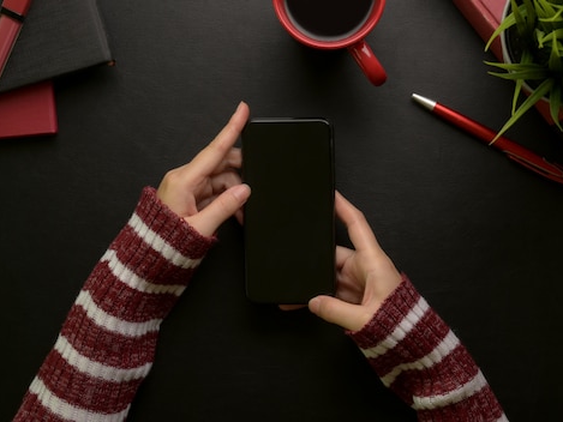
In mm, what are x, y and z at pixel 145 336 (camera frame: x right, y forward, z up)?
(-153, 662, -142)

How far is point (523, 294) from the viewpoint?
656 millimetres

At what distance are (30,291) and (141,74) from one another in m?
0.29

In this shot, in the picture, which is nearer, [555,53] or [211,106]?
[555,53]

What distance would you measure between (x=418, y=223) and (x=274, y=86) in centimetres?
23

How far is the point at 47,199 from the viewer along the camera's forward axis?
69cm

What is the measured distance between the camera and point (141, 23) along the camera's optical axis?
651 mm

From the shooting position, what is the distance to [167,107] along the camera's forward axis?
2.17 ft

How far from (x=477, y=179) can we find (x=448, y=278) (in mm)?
119

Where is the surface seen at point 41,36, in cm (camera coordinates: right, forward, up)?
(-25, 63, 18)

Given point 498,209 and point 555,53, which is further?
point 498,209

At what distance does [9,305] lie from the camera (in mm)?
701

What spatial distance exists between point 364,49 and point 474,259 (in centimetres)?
28

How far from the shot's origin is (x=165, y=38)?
652mm

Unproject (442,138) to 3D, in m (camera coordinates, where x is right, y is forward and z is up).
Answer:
(0.18, 0.64, 0.08)

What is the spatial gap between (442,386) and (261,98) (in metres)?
0.37

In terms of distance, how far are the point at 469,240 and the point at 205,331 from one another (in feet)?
1.06

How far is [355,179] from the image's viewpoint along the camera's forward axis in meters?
0.65

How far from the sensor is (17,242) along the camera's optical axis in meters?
0.69

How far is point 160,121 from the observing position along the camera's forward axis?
26.2 inches
